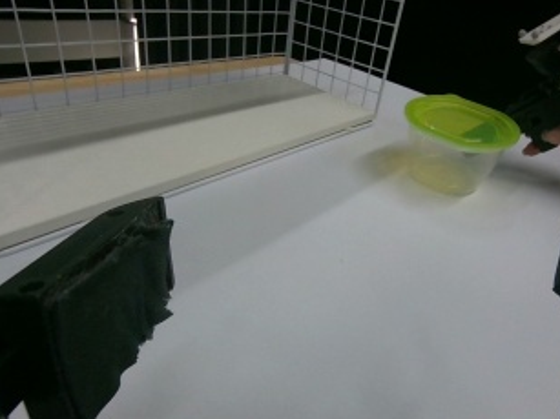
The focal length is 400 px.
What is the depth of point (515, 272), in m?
0.289
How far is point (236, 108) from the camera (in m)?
0.417
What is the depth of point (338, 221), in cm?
30.4
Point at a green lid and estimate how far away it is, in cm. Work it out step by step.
Location: (462, 122)
Opposite edges: (408, 104), (514, 143)
Size in the image = √((514 - 408)² + (143 - 104)²) = 113 px
Actual size ≈ 10.3 cm
Depth = focal length × actual size / size in the image = 400 × 10.3 / 113 = 36.5 cm
